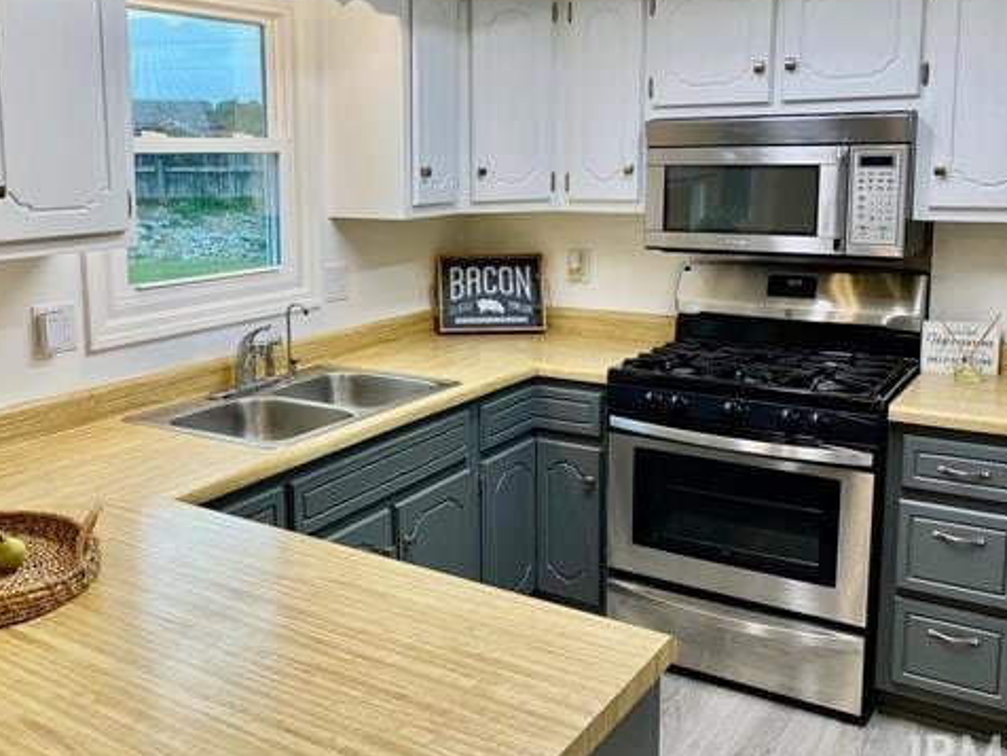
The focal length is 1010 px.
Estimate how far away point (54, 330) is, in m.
2.437
